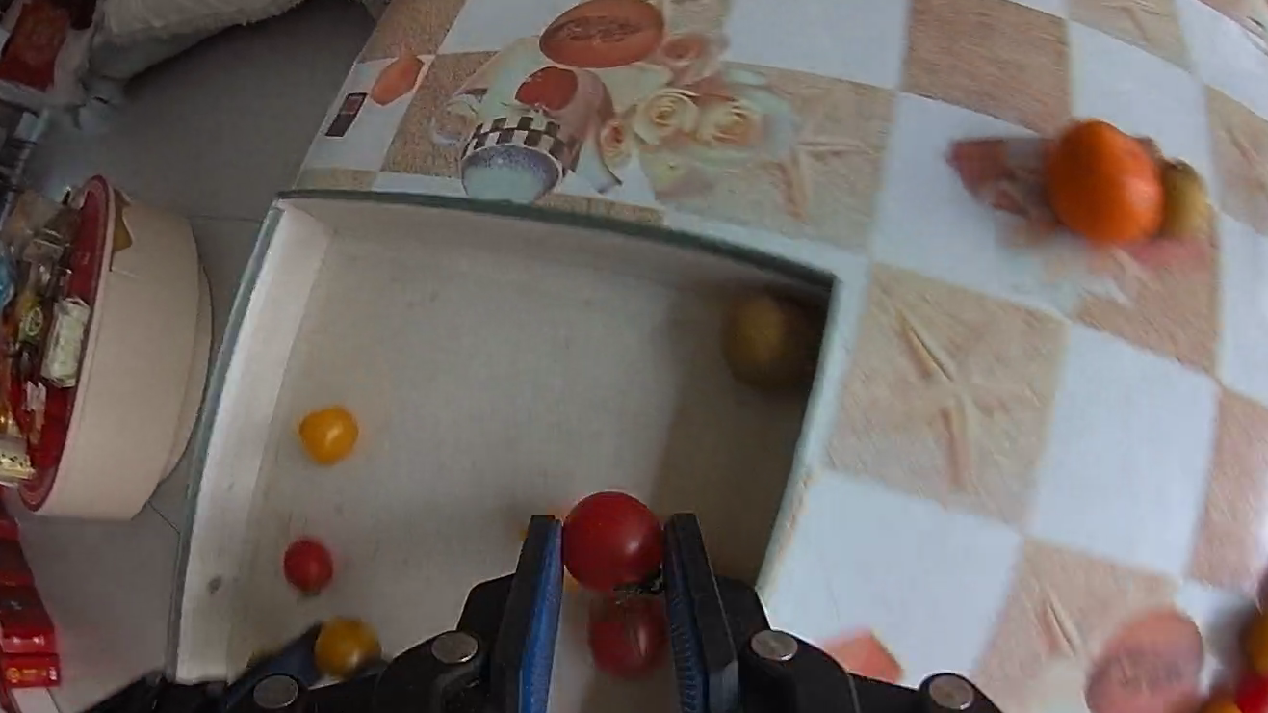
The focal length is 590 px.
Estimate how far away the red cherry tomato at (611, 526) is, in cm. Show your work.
Actual span ≈ 2.0 cm
Endpoints: (611, 491), (611, 589)
Apparent span = 589 − 491 = 98 px
Distance = focal length × actual span / apparent span = 590 × 2.0 / 98 = 12.0 cm
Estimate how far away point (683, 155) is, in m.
0.184
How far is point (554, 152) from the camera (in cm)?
20.1
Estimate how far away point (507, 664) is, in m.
0.075
